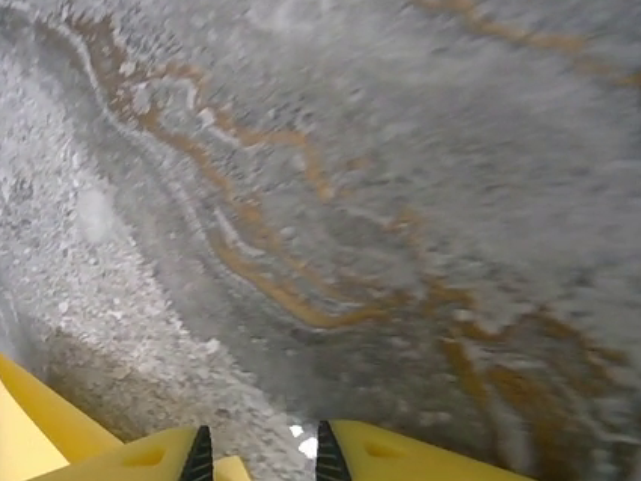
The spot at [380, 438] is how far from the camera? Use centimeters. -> 8.4 cm
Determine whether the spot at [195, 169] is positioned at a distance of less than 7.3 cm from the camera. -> no
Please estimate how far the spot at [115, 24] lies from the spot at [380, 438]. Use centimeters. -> 8.8 cm
